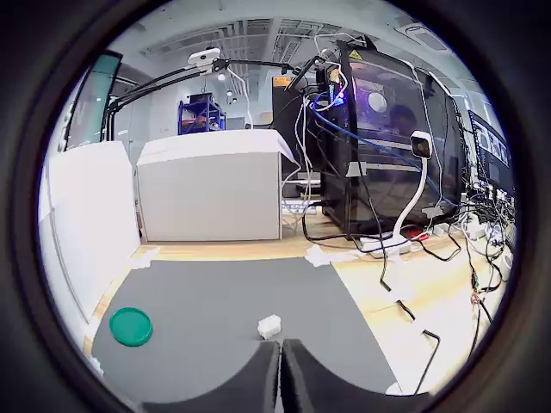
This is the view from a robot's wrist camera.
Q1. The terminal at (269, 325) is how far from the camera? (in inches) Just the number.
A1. 9.9

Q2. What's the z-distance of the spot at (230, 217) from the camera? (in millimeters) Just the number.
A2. 520

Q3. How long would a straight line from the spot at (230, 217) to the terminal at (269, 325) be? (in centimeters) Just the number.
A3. 30.8

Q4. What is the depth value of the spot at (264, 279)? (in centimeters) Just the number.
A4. 38.7

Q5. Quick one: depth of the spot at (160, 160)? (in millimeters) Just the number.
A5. 464

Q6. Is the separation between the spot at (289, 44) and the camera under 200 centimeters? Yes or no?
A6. No.

